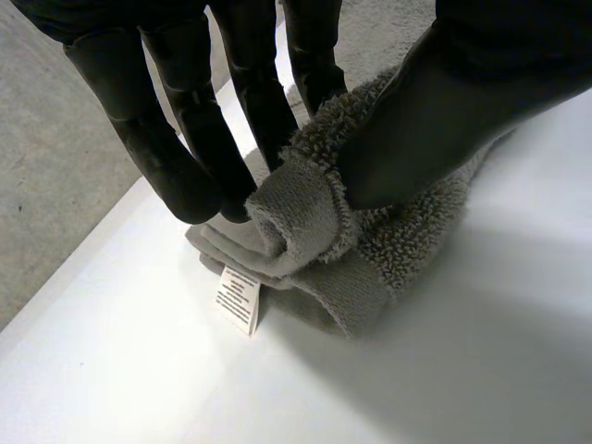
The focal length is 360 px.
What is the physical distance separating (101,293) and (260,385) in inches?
9.89

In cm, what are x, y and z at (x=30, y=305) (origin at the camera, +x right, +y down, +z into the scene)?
(-39.7, 12.1, 53.7)

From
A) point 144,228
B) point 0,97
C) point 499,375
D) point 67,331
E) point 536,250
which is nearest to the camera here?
point 499,375

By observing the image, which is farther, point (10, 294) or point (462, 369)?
point (10, 294)

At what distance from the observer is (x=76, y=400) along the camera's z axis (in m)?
0.263

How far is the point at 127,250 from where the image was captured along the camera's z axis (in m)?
0.408

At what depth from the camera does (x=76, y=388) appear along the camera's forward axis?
0.272 m

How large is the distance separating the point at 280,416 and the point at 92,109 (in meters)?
0.601

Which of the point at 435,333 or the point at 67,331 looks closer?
the point at 435,333

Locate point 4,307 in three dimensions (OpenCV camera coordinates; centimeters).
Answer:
(-45.6, 12.9, 56.0)

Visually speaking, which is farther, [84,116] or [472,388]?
[84,116]

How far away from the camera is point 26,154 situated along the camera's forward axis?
0.549 m

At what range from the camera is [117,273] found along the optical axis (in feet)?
1.225

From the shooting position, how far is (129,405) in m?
0.227

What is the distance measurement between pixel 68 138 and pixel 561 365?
2.194 ft

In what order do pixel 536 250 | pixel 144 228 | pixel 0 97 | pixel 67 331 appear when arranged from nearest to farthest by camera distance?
pixel 536 250, pixel 67 331, pixel 144 228, pixel 0 97

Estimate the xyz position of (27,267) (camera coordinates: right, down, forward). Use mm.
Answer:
(-427, 68, 570)

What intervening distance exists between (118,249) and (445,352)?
1.290 feet

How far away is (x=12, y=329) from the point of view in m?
0.508

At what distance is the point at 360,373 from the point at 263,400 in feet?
0.170

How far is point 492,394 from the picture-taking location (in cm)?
13.7

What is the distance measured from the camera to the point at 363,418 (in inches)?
6.12

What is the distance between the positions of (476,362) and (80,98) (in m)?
0.656
